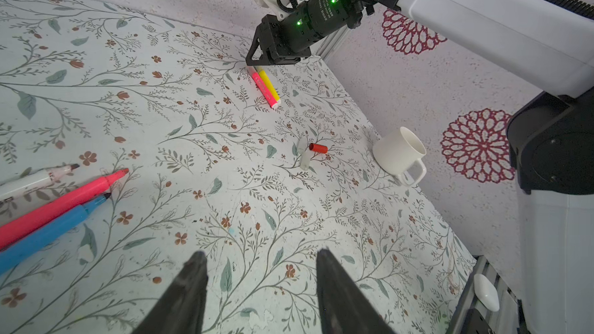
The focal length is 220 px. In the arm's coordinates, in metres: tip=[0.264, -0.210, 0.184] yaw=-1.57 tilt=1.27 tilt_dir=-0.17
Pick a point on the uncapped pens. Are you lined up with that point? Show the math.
Uncapped pens: at (50, 213)
Spot straight below the gripper: (169, 318)
Offset right in the image ≈ -0.125 m
Offset up in the image ≈ 0.064 m
Image right, in the arm's axes = (cos(yaw), sin(yaw)) = (cos(-1.57), sin(-1.57)) = (0.001, -1.000)
Image up, in the arm's axes = (-sin(yaw), cos(yaw)) = (1.000, 0.001)
Move = offset right × image right + offset up × image up = -0.125 × (0.001, -1.000) + 0.064 × (1.000, 0.001) = (0.064, 0.125) m
Target = tip + move = (0.264, -0.210) + (0.064, 0.125) = (0.328, -0.085) m
Distance to move = √(0.064² + 0.125²) = 0.140 m
Lined up (within 0.02 m)? 0.140 ≥ 0.02, so no
